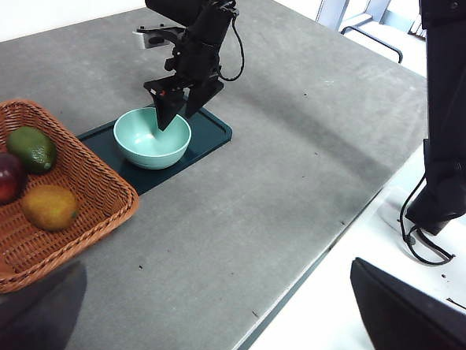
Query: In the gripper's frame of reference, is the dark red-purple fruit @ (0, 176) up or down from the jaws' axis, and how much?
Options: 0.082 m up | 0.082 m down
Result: 0.082 m down
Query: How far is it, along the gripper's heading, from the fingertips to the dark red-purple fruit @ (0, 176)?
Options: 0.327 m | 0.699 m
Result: 0.327 m
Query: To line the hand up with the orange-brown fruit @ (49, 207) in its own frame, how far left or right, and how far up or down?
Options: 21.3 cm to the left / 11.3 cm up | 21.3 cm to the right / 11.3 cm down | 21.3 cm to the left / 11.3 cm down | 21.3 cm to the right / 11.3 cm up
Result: 21.3 cm to the left / 11.3 cm down
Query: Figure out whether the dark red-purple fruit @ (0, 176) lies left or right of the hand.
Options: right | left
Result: left
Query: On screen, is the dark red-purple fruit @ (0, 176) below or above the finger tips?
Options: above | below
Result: above
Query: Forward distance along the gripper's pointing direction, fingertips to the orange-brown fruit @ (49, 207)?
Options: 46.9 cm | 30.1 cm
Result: 30.1 cm
